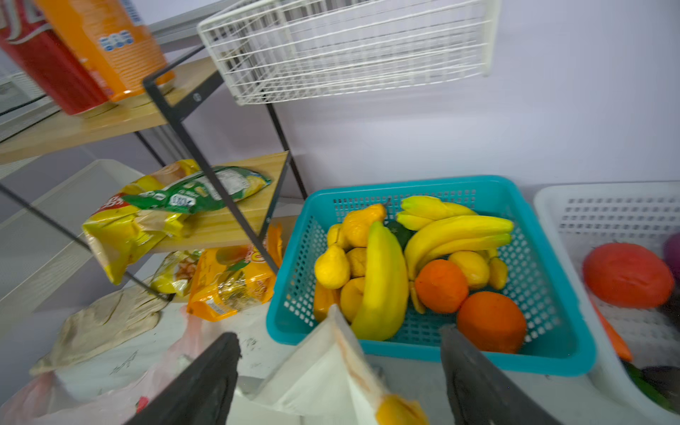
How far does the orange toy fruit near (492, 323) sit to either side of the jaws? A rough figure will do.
19 cm right

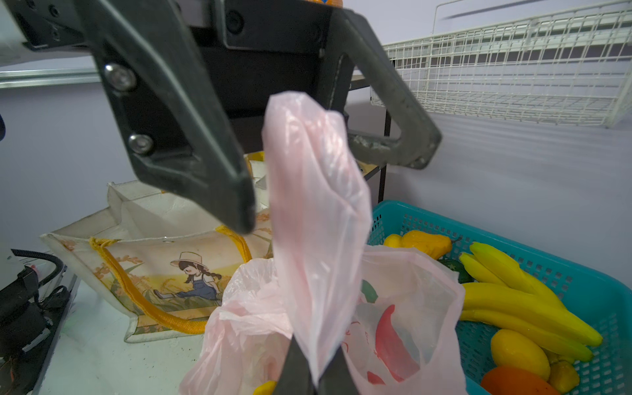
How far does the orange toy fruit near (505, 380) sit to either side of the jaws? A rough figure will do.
22 cm right

